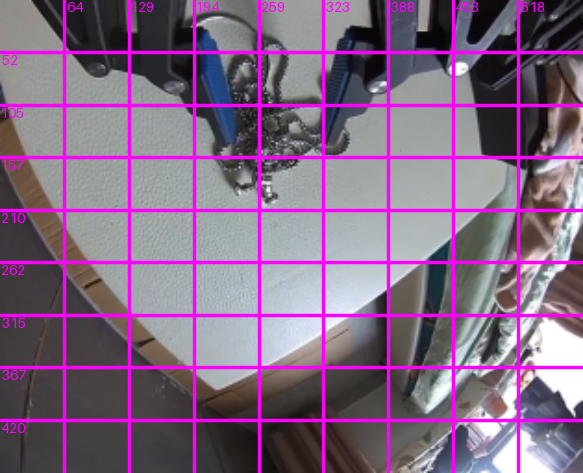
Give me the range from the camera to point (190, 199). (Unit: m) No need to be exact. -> about 0.13 m
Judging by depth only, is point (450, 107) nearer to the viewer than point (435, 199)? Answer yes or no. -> yes
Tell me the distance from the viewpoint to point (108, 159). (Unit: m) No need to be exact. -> about 0.10 m
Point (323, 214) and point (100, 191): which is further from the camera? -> point (323, 214)
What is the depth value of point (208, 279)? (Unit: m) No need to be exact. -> about 0.16 m
